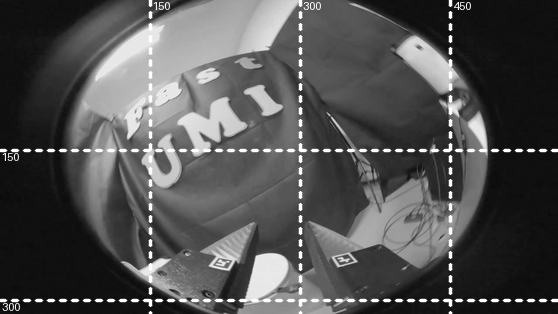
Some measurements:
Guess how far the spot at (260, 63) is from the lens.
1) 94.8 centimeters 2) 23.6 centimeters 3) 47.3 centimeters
1
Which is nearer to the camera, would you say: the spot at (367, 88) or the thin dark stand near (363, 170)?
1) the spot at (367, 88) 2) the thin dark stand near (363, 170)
1
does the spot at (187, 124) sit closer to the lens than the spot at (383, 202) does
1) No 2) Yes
2
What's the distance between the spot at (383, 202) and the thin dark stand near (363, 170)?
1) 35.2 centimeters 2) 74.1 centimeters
1
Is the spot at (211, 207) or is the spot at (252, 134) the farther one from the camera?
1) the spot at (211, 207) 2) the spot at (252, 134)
2
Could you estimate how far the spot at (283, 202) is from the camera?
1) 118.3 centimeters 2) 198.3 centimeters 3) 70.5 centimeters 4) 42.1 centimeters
3
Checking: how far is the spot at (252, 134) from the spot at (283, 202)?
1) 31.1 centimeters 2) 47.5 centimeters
2
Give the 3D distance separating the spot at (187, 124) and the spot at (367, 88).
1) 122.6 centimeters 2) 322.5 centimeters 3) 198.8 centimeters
1
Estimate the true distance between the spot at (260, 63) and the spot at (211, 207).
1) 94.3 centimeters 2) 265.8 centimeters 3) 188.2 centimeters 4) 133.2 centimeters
4
